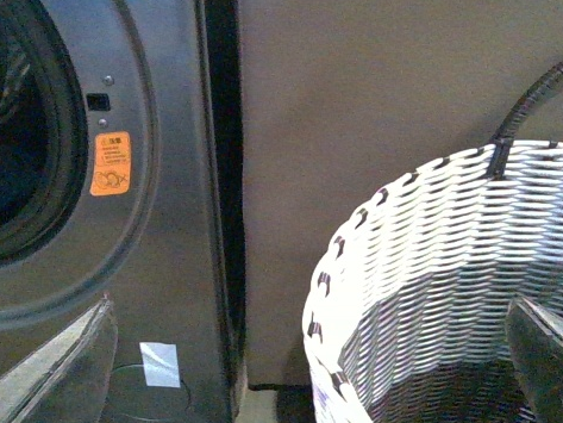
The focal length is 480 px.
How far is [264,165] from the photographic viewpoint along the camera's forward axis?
434 mm

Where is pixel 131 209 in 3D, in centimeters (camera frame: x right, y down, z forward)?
(-14.1, -0.2, 44.1)

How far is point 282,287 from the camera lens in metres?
0.505

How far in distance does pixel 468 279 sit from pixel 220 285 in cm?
23.9

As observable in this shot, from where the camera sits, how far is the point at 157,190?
0.429 metres

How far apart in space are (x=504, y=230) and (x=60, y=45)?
15.89 inches

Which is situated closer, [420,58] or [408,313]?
[420,58]

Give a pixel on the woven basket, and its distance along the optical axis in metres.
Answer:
(452, 256), 0.420 metres

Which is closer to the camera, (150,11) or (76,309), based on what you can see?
(150,11)

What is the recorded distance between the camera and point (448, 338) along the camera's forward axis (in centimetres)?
48.4

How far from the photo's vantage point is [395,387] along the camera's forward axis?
1.584 feet

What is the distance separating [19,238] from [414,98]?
0.407m

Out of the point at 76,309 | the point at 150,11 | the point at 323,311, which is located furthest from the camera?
the point at 76,309

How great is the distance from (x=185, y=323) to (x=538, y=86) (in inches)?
15.63

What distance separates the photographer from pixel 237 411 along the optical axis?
0.620m

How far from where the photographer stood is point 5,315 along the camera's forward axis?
0.529 meters

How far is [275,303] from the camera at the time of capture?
51.7cm

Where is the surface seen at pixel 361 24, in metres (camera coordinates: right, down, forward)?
(0.061, -0.143, 0.362)
